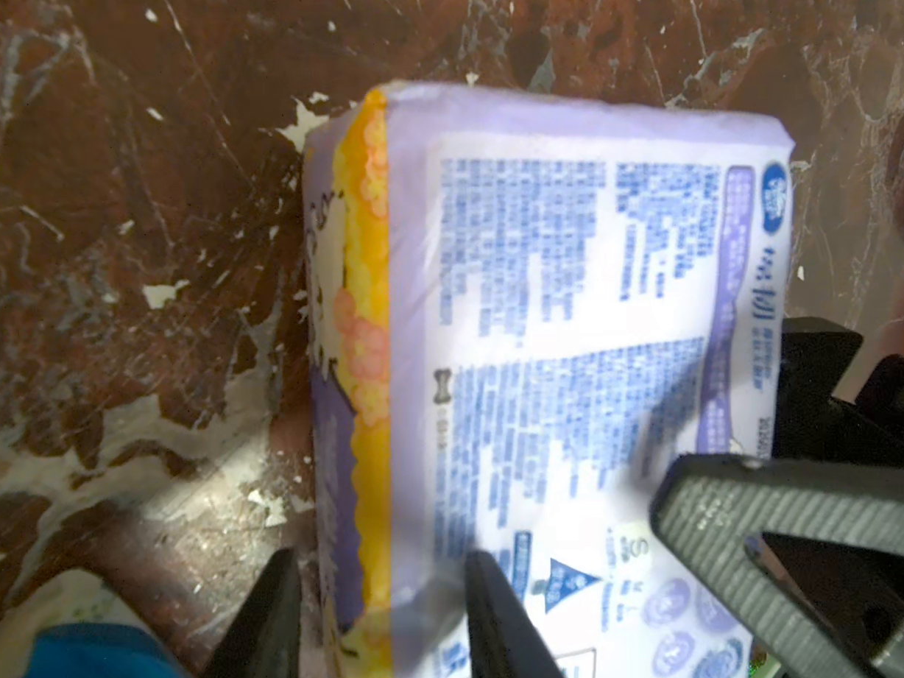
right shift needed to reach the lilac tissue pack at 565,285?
yes
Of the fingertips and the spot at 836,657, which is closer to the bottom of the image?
the spot at 836,657
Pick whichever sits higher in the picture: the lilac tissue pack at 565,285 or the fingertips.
the lilac tissue pack at 565,285
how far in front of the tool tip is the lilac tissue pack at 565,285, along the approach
around 0.016 metres
